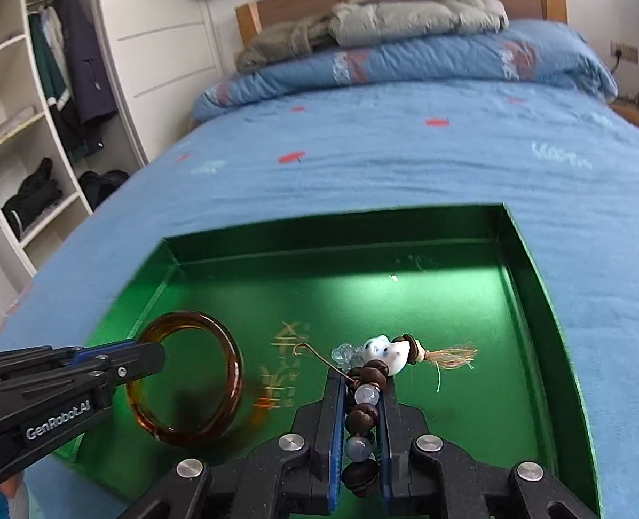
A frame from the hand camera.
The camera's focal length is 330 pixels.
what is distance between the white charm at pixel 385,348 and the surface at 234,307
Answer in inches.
~5.8 inches
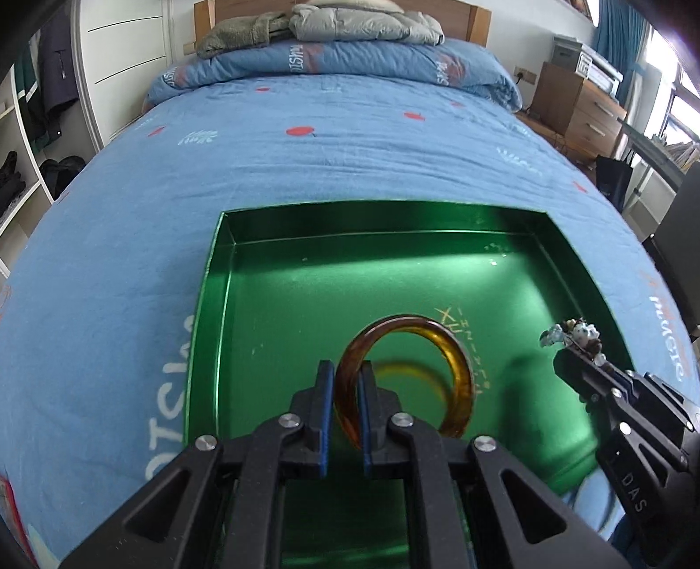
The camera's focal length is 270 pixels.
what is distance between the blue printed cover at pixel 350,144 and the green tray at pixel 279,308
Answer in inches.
~10.4 inches
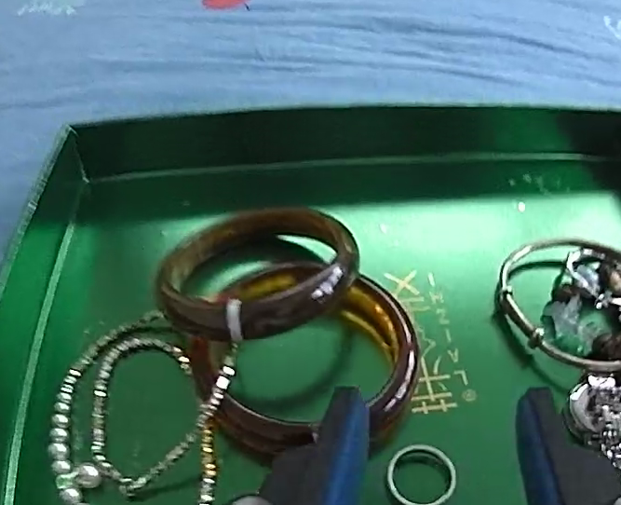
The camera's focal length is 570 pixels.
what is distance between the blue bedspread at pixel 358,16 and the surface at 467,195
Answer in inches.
~9.1 inches
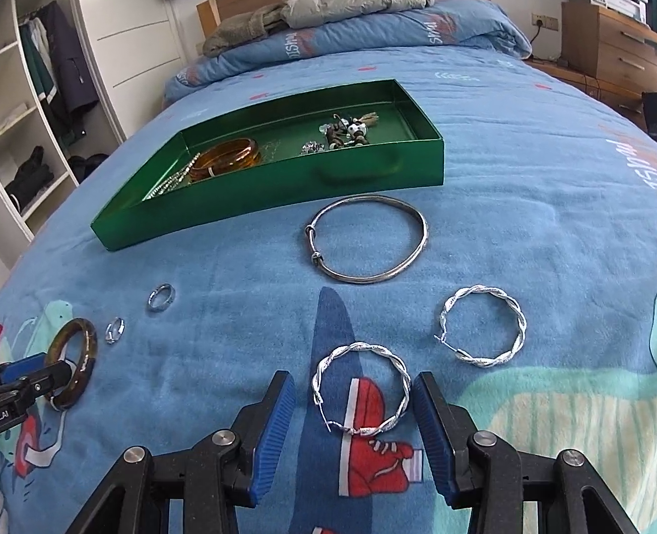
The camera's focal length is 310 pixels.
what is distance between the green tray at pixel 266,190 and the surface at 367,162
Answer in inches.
~2.8 inches
